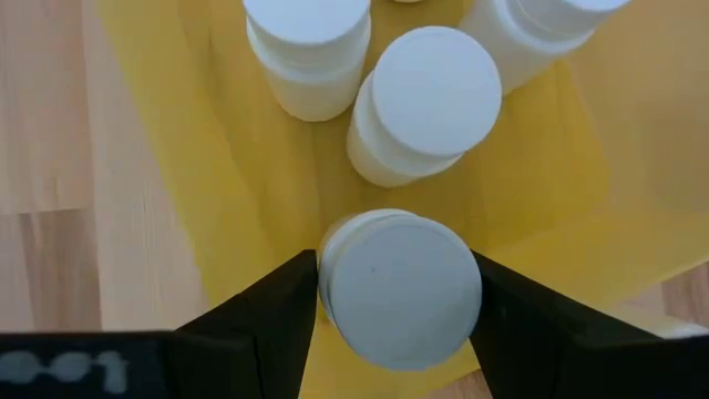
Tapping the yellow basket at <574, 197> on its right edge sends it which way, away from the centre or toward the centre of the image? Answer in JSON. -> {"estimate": "toward the centre"}
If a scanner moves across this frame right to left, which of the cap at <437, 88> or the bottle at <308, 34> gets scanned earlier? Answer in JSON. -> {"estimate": "the cap"}
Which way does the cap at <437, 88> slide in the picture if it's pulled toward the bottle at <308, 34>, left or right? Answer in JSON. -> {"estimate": "left"}
